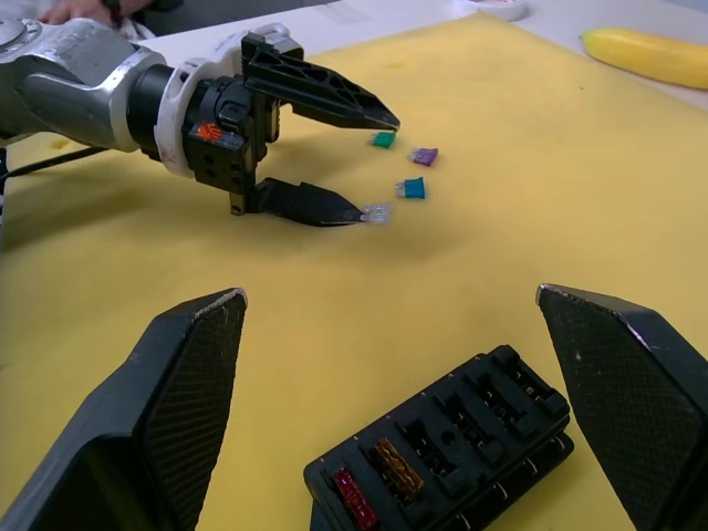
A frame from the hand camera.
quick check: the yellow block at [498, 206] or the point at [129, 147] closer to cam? Not in this picture
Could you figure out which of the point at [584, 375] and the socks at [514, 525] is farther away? No socks visible
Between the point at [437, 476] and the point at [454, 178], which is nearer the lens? The point at [437, 476]
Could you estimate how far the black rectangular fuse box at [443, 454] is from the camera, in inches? Approx. 5.6 inches
